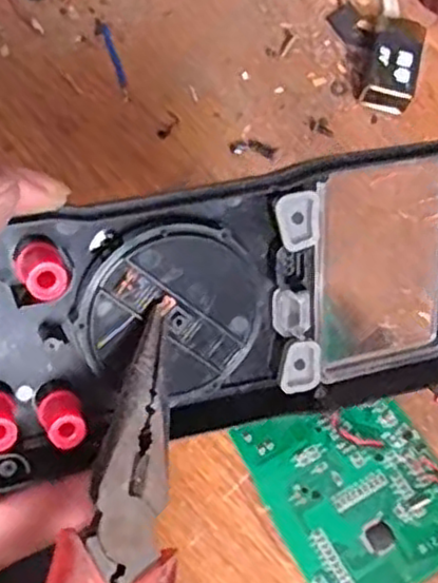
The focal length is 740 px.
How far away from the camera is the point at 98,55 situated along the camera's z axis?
15.45 inches

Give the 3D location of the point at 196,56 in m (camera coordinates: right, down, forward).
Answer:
(-0.012, -0.126, 0.396)

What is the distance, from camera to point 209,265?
0.218 metres

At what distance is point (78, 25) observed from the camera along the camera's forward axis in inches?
15.57

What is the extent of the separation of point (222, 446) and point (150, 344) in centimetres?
14.3

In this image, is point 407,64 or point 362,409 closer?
point 362,409

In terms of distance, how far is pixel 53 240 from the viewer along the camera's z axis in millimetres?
206

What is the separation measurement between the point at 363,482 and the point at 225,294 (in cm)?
14.1

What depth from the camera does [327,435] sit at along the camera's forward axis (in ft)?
1.078

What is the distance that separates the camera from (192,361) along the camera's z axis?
227mm

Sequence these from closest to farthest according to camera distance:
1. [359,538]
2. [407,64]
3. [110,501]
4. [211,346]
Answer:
[110,501]
[211,346]
[359,538]
[407,64]

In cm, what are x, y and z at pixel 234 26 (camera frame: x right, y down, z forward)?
(0.8, -14.5, 40.3)

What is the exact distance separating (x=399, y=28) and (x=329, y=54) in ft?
0.124

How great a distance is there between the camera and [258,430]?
329mm

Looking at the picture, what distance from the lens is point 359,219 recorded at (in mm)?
376

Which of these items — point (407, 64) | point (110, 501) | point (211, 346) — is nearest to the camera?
point (110, 501)

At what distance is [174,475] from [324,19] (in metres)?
0.255

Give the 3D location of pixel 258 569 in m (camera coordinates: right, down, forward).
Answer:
(0.016, 0.119, 0.323)

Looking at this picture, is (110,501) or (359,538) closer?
(110,501)

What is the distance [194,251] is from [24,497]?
0.086 metres

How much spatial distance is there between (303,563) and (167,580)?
14.6cm

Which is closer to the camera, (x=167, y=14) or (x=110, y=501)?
(x=110, y=501)

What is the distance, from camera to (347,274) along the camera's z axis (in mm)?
366
